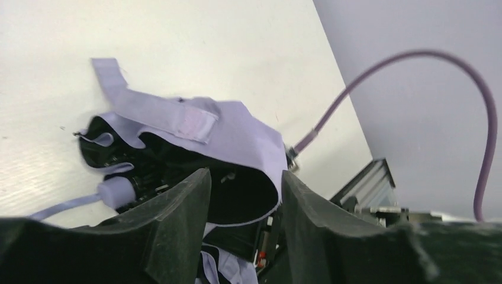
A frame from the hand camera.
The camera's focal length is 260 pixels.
How far sideways must you move the gripper to be aligned with the closing strap at [163, 113]?
(A) right 9 cm
(B) left 9 cm
B
How far ahead of the fingertips, in the direction they point, is the closing strap at [163, 113]?
(A) 5 cm
(B) 10 cm
(C) 15 cm
(D) 7 cm
B
